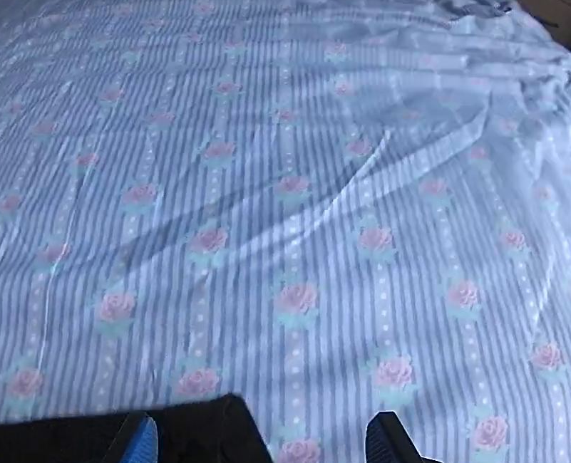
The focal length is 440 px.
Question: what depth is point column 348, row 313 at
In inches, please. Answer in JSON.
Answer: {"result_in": 10}

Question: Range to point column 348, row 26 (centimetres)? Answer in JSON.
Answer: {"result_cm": 49}

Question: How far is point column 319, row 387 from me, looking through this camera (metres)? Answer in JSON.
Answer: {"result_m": 0.22}

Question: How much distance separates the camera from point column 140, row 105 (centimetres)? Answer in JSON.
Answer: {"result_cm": 36}

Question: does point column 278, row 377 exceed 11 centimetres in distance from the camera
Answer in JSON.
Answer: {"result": true}

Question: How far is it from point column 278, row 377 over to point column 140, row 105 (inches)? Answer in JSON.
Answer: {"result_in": 10}

